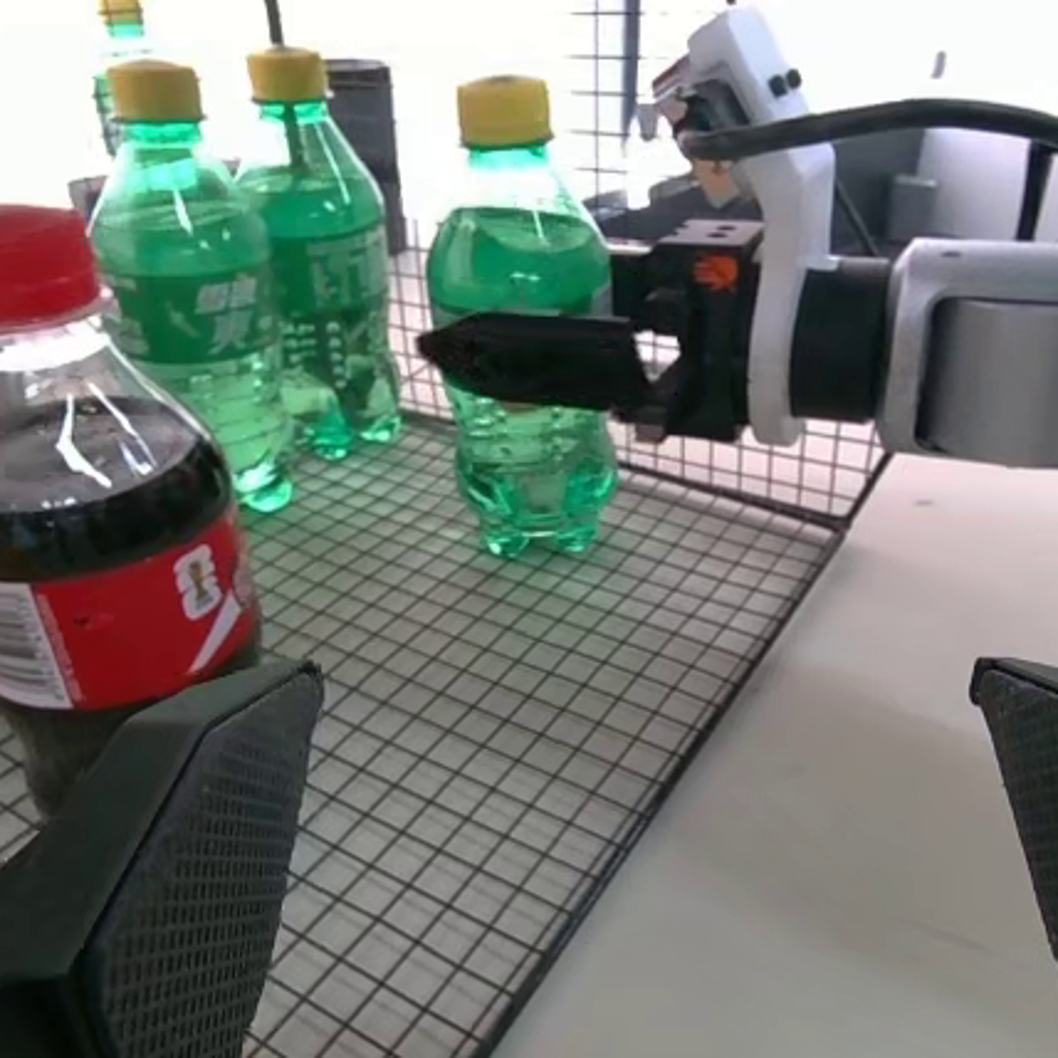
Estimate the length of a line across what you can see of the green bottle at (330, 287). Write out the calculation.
Actual size ≈ 15.6 cm
Edge pixels: (279, 47), (364, 441)
Size in pixels = sqrt((364 - 279)^2 + (441 - 47)^2) = 403 px
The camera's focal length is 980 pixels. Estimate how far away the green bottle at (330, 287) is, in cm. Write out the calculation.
Depth = focal length * actual size / size in pixels = 980 * 15.6 / 403 = 37.9 cm
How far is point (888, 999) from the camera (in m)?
0.22
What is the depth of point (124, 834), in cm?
6.6
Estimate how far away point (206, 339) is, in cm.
33.5
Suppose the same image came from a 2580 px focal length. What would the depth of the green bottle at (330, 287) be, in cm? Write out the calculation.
Depth = focal length * actual size / size in pixels = 2580 * 15.6 / 403 = 99.9 cm
